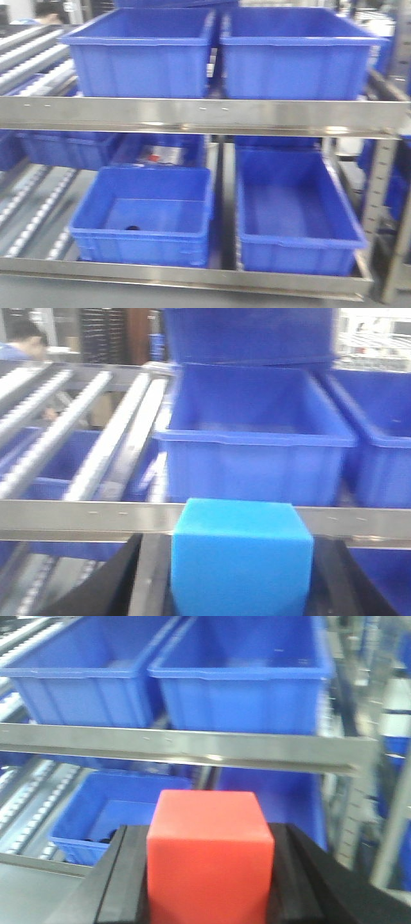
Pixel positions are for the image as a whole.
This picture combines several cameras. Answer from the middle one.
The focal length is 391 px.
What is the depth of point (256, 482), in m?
0.731
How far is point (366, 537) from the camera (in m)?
0.752
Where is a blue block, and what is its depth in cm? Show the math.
Location: (243, 578)
Endpoints: (171, 579), (308, 585)
Size in pixels = sqrt((308 - 171)^2 + (585 - 579)^2) = 137 px
Physical size: about 3.6 cm
Depth = focal length * physical size / size in pixels = 391 * 3.6 / 137 = 10.3 cm
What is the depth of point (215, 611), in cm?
10.5
